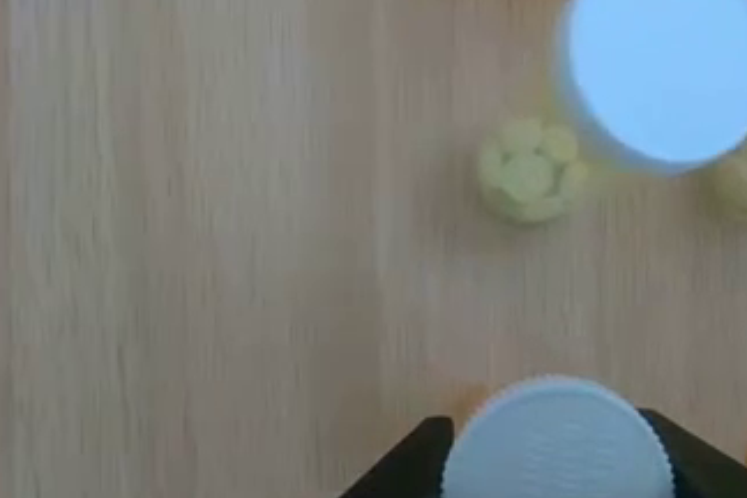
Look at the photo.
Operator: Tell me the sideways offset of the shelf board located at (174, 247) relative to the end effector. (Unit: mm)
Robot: Left by 62 millimeters.
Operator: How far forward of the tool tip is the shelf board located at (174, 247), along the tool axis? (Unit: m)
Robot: 0.034 meters.
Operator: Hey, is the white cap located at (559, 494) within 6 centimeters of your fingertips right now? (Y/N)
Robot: Y.
